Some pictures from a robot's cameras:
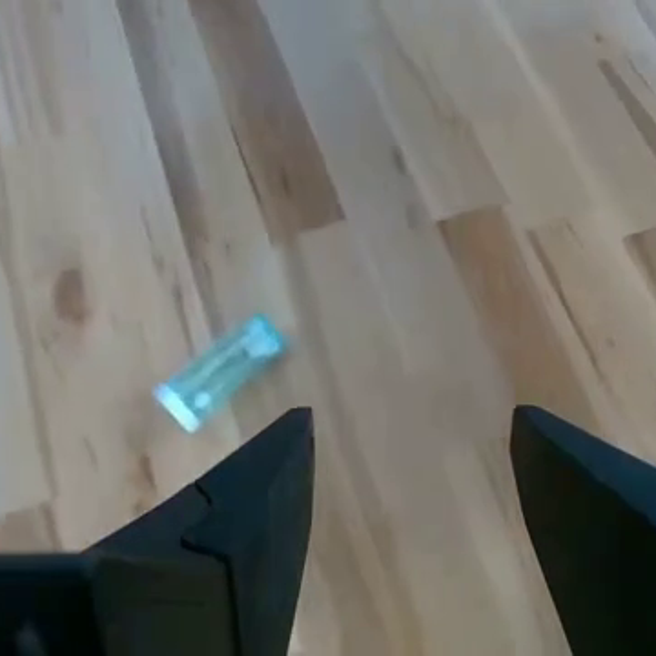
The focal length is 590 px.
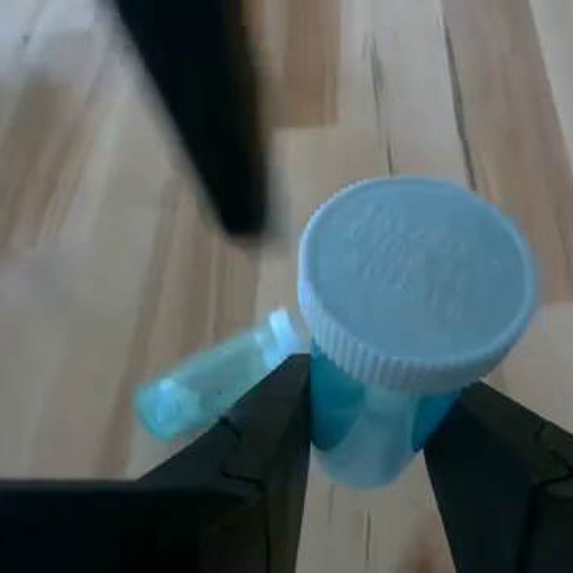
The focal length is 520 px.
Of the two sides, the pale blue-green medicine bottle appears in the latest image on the right.
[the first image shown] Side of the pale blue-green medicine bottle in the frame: left.
